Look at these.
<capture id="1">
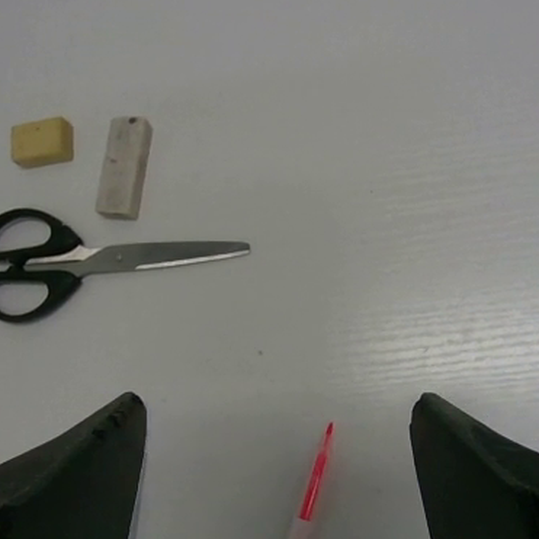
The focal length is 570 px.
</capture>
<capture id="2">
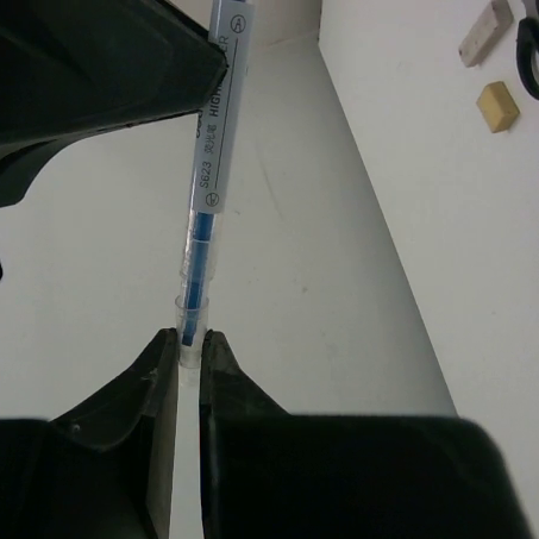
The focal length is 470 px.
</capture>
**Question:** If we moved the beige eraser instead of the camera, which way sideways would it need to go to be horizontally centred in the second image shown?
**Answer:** Left.

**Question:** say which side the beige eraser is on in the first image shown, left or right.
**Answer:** Left.

